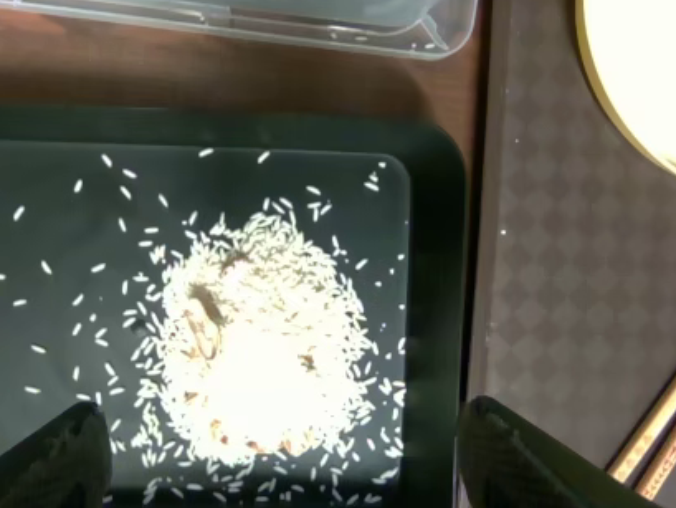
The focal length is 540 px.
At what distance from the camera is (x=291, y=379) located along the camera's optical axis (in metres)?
0.248

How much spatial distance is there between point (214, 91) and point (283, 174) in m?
0.049

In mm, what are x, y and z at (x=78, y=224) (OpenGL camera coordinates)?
(-116, 13, -227)

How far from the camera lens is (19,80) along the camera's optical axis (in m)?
0.222

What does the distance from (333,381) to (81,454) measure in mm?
175

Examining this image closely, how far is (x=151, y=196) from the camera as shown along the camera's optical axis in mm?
232

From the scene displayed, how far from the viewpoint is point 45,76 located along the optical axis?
22.4 centimetres

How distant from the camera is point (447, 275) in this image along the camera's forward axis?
0.239 metres

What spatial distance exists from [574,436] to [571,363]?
0.036 m

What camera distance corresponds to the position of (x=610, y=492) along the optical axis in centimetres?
6.5

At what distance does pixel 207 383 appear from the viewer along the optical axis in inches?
9.49

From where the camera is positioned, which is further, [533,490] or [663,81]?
[663,81]

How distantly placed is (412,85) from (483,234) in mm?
77

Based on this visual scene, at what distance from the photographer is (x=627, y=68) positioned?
10.51 inches

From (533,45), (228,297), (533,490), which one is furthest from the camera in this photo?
(533,45)

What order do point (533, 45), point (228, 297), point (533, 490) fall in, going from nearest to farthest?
point (533, 490), point (228, 297), point (533, 45)

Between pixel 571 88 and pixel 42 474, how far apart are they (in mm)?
270

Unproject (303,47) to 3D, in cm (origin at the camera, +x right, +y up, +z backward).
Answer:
(-1.6, 9.5, -24.2)

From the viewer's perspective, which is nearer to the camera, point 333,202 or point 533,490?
point 533,490

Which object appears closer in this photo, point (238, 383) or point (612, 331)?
point (238, 383)

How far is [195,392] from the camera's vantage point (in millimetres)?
241

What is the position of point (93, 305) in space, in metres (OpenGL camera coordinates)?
(-0.110, -0.023, -0.231)

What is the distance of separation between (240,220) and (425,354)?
104 mm
